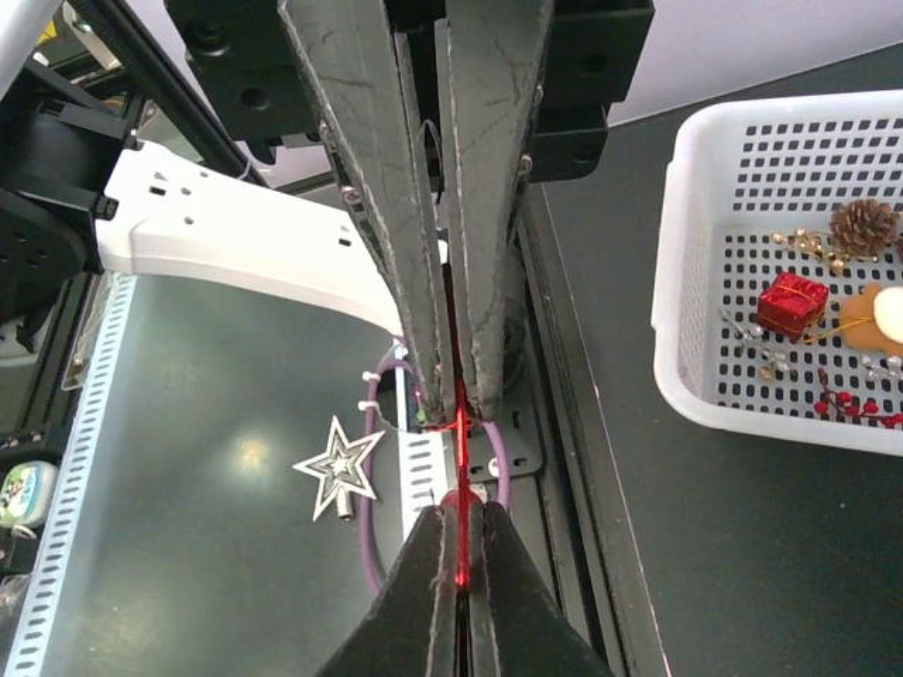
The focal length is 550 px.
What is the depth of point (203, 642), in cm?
44.4
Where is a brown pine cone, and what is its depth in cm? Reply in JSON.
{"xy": [864, 226], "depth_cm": 42.3}
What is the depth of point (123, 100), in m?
0.930
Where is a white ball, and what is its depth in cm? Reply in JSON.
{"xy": [889, 302], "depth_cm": 40.3}
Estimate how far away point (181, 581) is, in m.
0.477
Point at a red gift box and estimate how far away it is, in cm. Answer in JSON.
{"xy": [792, 303], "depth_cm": 40.2}
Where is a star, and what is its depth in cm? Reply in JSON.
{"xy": [340, 473], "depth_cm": 47.8}
